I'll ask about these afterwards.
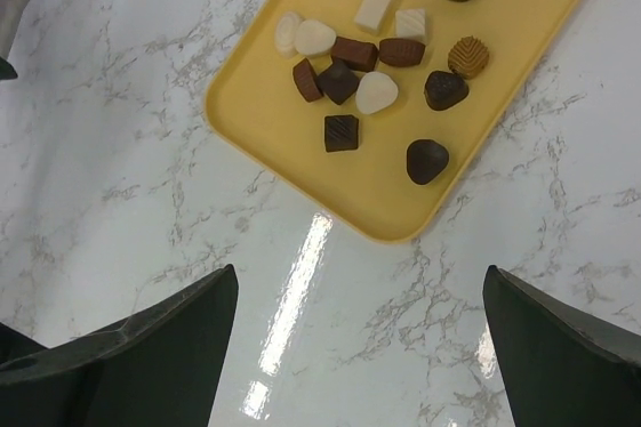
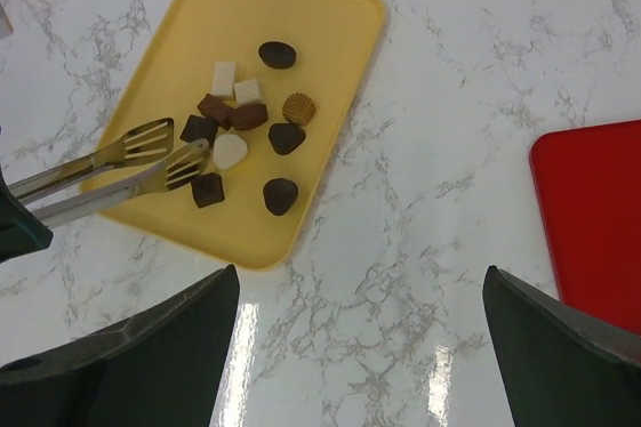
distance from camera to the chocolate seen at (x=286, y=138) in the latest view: 16.3 in.
